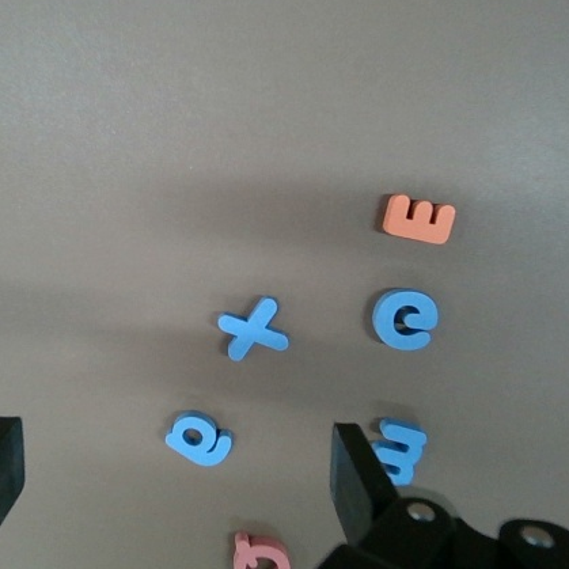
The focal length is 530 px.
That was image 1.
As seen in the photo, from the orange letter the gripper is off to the left.
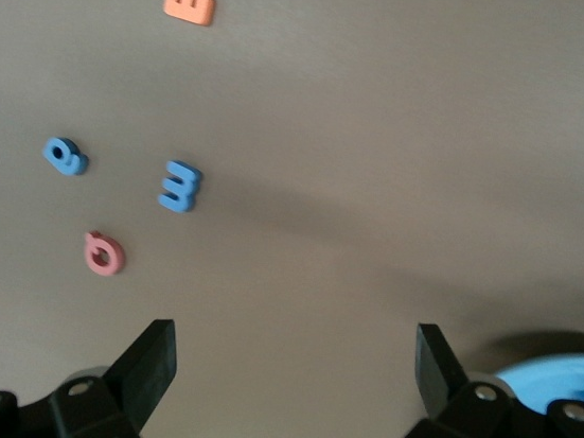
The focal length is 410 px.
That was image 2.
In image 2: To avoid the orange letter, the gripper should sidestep right.
